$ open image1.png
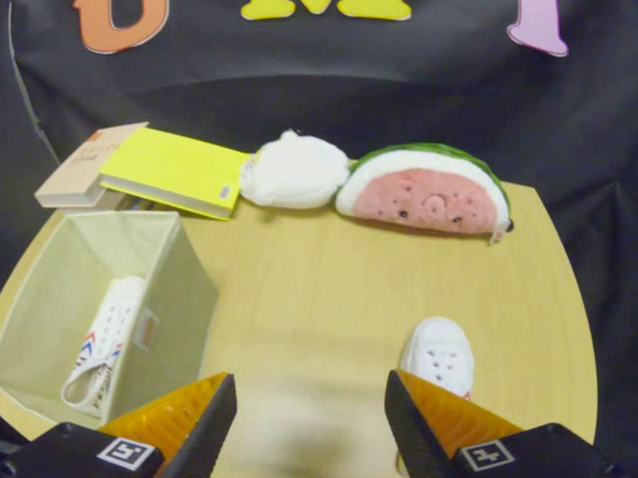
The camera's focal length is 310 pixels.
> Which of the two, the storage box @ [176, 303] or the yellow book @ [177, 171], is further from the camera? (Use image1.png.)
the yellow book
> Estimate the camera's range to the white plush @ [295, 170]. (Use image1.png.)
466 mm
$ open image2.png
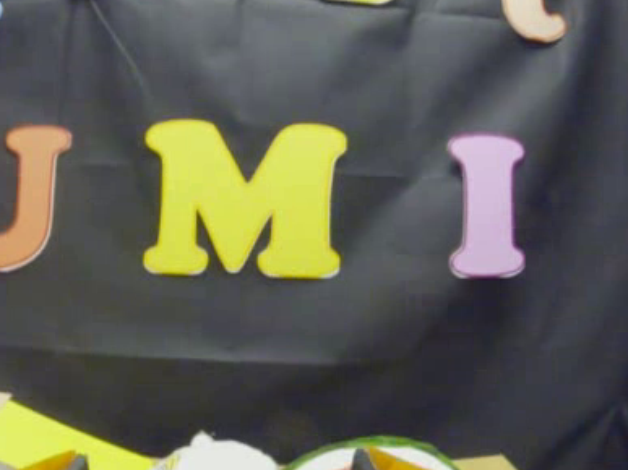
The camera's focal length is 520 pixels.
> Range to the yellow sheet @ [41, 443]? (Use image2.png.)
590 mm
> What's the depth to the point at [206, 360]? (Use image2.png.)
871 mm
